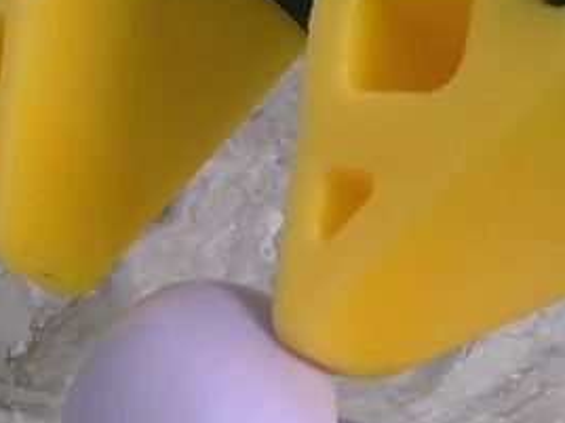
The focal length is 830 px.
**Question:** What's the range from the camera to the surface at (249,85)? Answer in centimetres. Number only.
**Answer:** 12.0

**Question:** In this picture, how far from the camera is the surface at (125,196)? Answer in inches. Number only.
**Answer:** 4.2

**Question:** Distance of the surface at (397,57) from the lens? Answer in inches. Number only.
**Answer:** 2.4

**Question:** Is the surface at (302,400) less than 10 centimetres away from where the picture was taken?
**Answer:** yep

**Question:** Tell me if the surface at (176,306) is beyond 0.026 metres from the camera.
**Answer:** yep

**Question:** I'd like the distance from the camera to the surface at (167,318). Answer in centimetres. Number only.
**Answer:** 6.3

